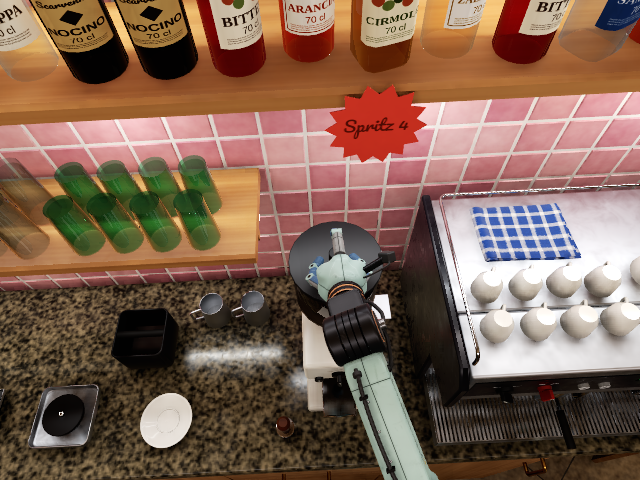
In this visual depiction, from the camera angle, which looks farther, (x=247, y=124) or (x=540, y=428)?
(x=540, y=428)

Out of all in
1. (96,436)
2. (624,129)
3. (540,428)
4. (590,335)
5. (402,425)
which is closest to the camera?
(402,425)

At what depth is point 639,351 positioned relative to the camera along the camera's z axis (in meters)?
0.878

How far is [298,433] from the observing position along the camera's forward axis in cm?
124.7

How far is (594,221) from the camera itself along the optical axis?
1.051 metres

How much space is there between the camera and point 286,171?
1.085 metres

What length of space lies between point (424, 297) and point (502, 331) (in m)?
0.282

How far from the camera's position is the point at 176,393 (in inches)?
51.09

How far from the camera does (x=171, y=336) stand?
1.353m

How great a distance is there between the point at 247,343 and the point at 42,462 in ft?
2.115

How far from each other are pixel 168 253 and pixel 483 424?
97.2 centimetres

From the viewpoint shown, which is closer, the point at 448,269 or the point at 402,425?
the point at 402,425

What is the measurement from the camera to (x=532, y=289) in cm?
91.1

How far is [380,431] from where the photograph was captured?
1.897ft

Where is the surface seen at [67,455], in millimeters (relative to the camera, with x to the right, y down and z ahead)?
(-714, 610, 1232)

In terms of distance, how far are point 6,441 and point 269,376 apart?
30.36 inches

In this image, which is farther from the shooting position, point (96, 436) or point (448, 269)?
point (96, 436)

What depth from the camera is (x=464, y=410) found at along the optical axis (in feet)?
4.101

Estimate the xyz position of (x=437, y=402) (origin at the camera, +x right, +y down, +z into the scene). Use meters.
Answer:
(0.328, 0.454, 1.216)

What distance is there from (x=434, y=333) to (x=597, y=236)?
446 mm

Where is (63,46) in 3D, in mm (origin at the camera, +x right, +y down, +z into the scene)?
(-327, -246, 555)

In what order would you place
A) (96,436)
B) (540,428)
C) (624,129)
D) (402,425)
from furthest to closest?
(96,436) > (540,428) > (624,129) > (402,425)

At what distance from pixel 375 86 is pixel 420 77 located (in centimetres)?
6.4
